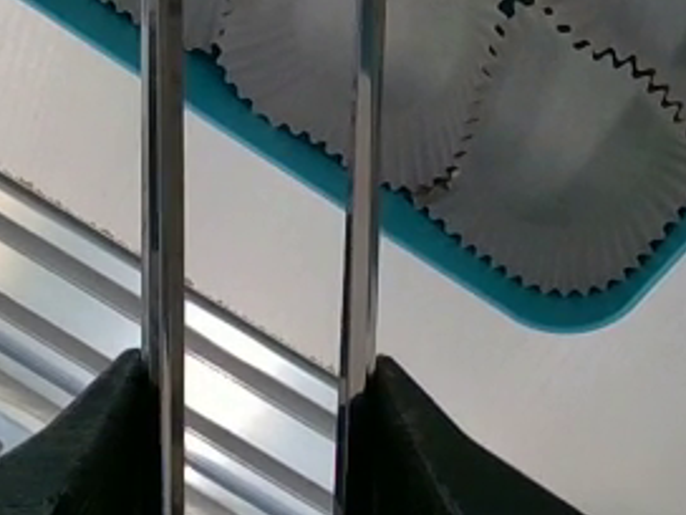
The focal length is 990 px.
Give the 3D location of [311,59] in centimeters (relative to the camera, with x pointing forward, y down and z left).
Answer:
(26.1, -5.2, 0.9)

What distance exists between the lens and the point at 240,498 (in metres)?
0.361

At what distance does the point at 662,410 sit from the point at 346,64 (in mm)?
144

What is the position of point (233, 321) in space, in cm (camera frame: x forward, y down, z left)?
(33.0, 2.1, 3.7)

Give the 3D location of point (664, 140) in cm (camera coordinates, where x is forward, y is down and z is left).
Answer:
(23.9, -2.8, -7.6)

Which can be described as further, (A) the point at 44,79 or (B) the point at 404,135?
(A) the point at 44,79

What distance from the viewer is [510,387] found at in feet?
1.034

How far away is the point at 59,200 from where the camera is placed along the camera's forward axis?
32.5 cm

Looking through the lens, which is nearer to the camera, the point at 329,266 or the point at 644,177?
the point at 644,177

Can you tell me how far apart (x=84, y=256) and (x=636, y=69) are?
0.189 metres

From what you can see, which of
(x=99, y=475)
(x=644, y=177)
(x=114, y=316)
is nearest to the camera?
(x=99, y=475)

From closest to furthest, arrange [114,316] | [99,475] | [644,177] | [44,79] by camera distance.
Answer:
[99,475] < [644,177] < [44,79] < [114,316]

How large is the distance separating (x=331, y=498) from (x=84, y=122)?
156 mm

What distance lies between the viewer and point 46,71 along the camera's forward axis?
0.306 metres

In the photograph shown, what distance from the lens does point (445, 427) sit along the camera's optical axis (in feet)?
0.365

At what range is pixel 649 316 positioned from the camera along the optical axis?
29.5 centimetres

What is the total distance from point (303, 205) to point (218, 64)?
0.209ft

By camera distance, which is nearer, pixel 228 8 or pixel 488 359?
pixel 228 8

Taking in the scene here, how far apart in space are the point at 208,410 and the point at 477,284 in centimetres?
13.6

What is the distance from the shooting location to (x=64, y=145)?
316 millimetres

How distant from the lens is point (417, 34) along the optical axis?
0.248 meters

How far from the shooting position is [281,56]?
10.16 inches

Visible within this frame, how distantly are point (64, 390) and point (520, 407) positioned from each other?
0.539 feet
